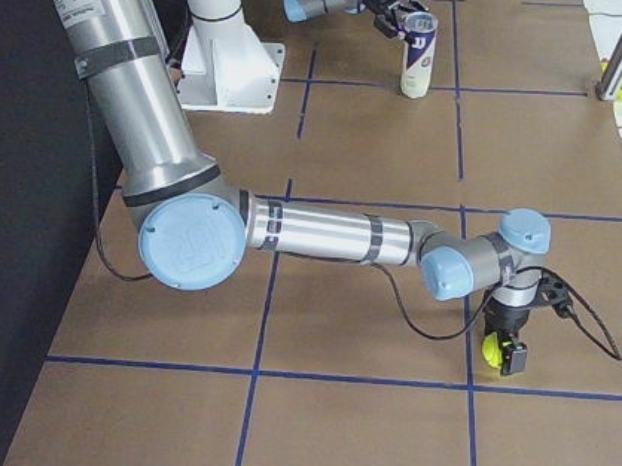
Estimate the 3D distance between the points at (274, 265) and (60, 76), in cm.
60.1
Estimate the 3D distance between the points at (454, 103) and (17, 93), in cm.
97.7
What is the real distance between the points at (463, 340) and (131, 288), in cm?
67.4
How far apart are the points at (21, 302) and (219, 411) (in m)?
0.477
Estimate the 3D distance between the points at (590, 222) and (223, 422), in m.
0.865
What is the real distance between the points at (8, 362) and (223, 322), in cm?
43.0
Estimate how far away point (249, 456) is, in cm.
93.9
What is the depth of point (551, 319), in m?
1.084
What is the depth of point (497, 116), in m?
1.406
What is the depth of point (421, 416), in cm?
97.9
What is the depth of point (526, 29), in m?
1.616
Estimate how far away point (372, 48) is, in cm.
155.9
